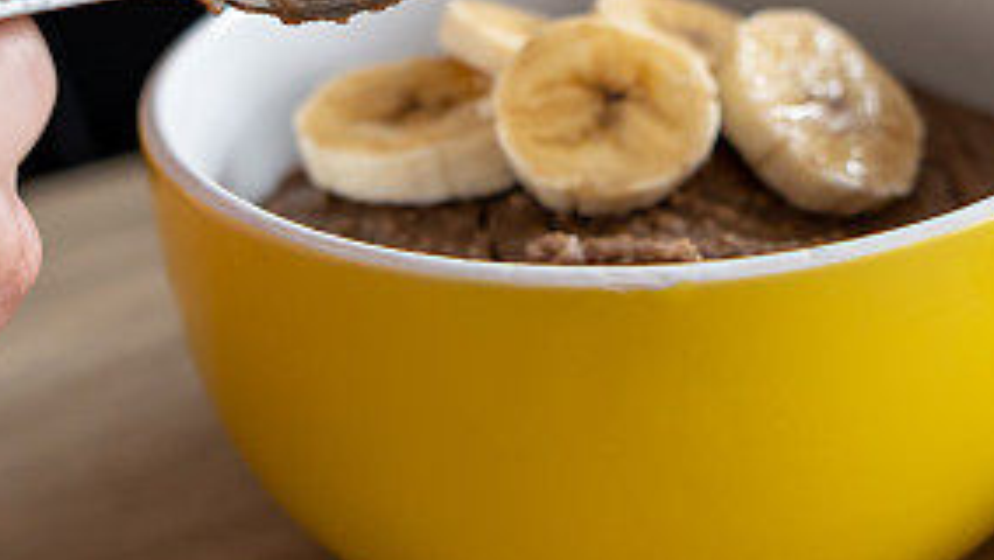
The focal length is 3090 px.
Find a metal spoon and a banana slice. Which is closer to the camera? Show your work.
Metal spoon: pixel (8, 8), depth ≈ 39.5 cm
Banana slice: pixel (603, 117), depth ≈ 47.8 cm
Depths: 39.5 < 47.8
Closer: metal spoon
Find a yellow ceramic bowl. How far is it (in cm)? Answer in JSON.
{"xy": [677, 369], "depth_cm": 41.6}
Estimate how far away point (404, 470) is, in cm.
43.5
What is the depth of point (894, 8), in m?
0.525
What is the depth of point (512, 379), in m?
0.419
